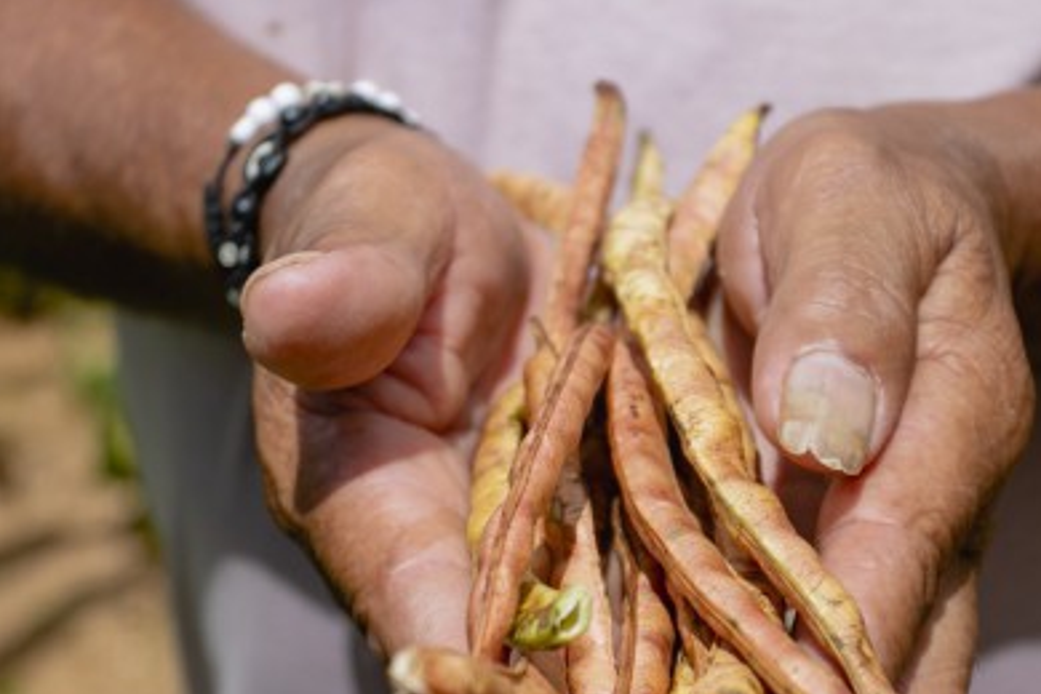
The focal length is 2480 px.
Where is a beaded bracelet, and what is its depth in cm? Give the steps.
Location: (270, 161)
Edge pixels: (209, 244), (356, 81)
Span in the image = √((356 - 209)² + (244 - 81)²) = 219 px
Real span ≈ 5.5 cm
Depth = focal length · real span / span in the image = 2480 · 5.5 / 219 = 62.3 cm
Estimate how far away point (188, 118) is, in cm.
64.0
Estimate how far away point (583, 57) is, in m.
0.638
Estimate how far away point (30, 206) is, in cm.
66.5
